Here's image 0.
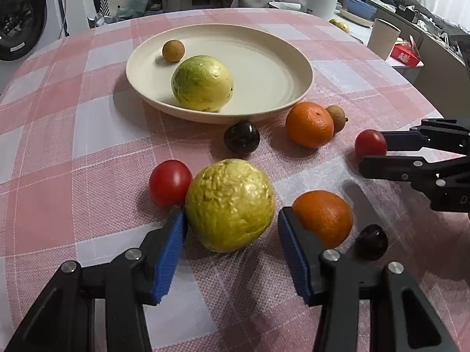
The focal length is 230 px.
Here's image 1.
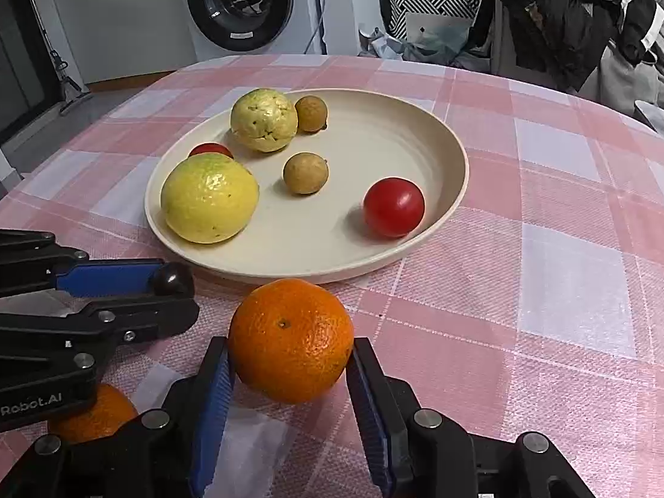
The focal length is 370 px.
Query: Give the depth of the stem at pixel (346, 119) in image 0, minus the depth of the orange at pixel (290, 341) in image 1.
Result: 92 mm
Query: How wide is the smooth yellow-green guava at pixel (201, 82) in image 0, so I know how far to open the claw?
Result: 50 mm
